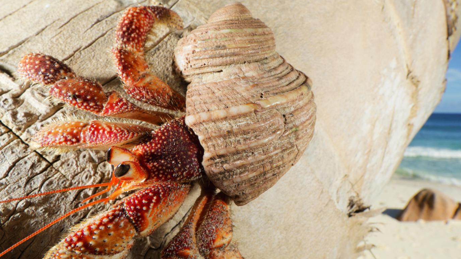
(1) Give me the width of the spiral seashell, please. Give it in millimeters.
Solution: 43 millimeters
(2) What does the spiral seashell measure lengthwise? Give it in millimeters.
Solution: 63 millimeters
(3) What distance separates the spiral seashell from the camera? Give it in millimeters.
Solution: 129 millimeters
